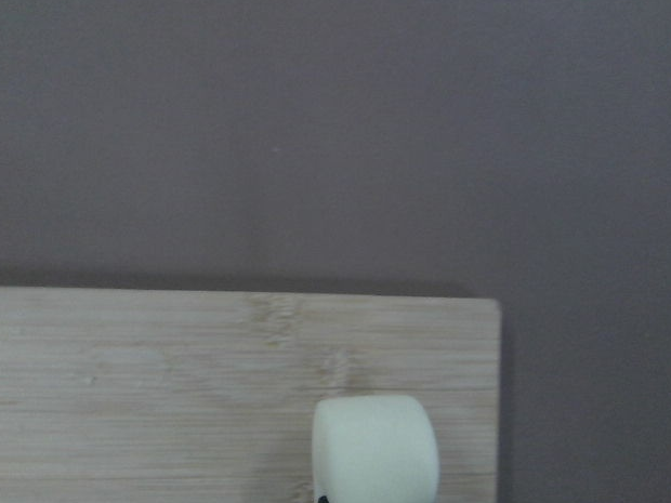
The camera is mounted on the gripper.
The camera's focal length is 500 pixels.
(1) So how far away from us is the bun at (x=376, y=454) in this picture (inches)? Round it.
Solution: 5 in
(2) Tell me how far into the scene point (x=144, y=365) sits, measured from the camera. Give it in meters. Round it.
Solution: 0.18 m
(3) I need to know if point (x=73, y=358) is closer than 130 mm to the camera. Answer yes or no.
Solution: no
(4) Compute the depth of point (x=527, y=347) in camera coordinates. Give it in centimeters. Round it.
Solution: 21 cm
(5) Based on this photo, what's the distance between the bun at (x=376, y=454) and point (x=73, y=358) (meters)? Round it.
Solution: 0.11 m
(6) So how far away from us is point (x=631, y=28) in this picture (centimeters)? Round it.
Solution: 23 cm
